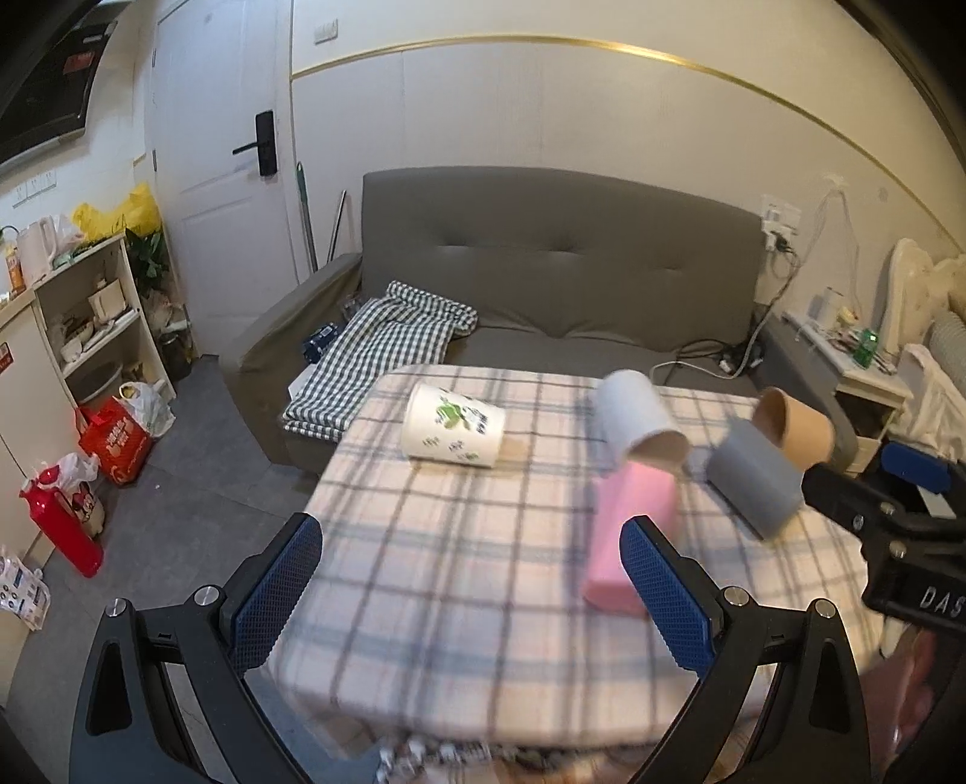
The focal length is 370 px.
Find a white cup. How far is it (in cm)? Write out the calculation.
Location: (444, 426)
Edge pixels: (405, 416), (500, 442)
Apparent span = √((500 - 405)² + (442 - 416)²) = 98 px
Actual span ≈ 8.2 cm
Distance from the camera = focal length · actual span / apparent span = 370 · 8.2 / 98 = 31.0 cm
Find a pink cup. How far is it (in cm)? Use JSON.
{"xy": [635, 488], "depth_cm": 24.1}
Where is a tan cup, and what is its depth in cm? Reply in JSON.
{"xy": [776, 415], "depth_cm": 32.1}
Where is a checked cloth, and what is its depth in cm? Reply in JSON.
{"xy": [410, 325], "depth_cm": 86.1}
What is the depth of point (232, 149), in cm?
91.8
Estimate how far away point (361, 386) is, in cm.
75.9
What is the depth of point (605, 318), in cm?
93.5
